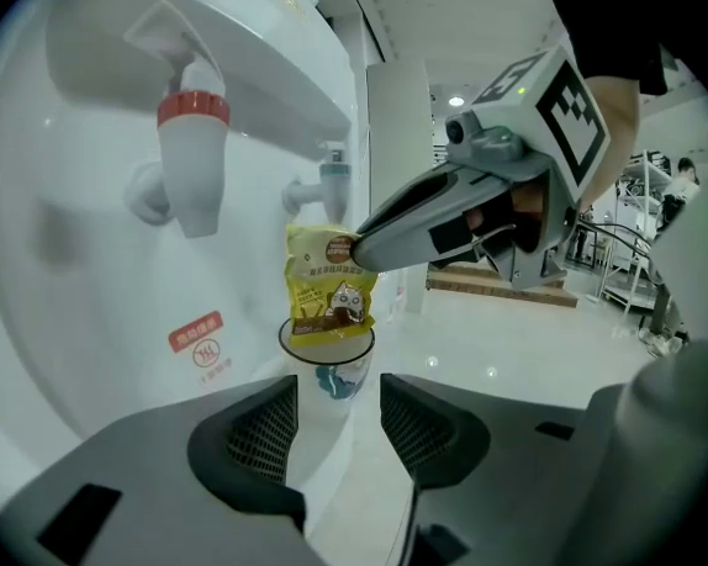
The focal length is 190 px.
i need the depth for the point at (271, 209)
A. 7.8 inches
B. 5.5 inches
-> B
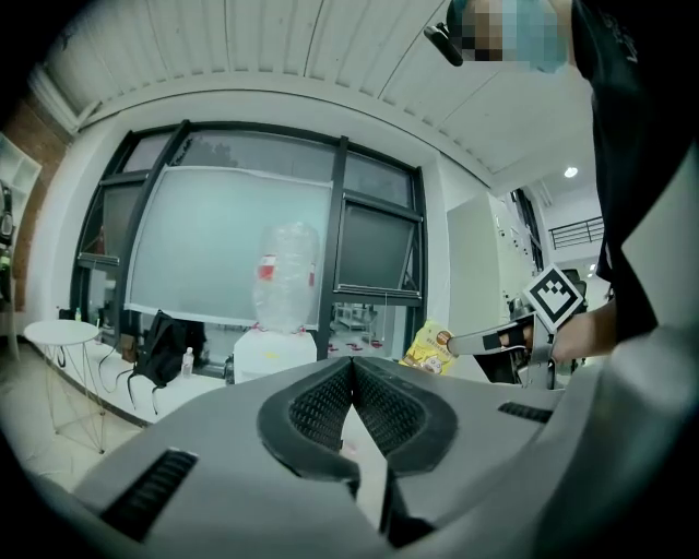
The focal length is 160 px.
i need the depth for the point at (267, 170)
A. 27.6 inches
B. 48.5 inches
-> B
